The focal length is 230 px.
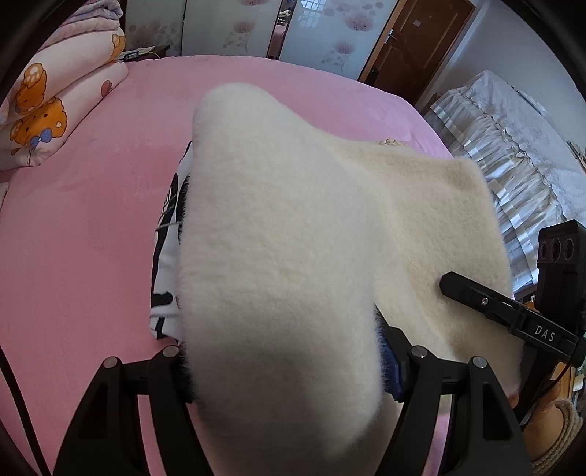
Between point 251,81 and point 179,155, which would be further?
point 251,81

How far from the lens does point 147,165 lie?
0.390m

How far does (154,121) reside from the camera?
461 mm

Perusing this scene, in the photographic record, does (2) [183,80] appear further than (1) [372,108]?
No

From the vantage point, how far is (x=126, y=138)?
41.3cm

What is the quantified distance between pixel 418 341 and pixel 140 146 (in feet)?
2.008

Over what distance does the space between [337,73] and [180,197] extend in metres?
1.877

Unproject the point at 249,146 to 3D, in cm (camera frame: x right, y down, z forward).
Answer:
(-2.2, -5.6, 11.2)

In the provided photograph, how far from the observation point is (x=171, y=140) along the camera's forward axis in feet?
1.435

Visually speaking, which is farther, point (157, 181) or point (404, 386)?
point (157, 181)

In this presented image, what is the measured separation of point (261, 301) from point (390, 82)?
2.928 metres

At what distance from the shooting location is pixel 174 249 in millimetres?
229

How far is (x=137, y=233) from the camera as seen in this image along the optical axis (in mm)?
323

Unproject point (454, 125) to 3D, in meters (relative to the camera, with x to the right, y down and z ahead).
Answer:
(1.190, -0.901, 1.141)

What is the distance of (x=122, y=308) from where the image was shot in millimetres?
264

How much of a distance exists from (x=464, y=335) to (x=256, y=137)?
0.687ft

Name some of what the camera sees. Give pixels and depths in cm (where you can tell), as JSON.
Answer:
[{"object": "black-and-white printed cloth", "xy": [164, 256], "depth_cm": 22.7}, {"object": "folded pink cartoon-print quilt", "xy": [48, 102]}, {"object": "pink bed sheet", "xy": [91, 219]}, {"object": "fluffy white plush garment", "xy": [293, 238]}]

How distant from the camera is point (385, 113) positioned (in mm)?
812
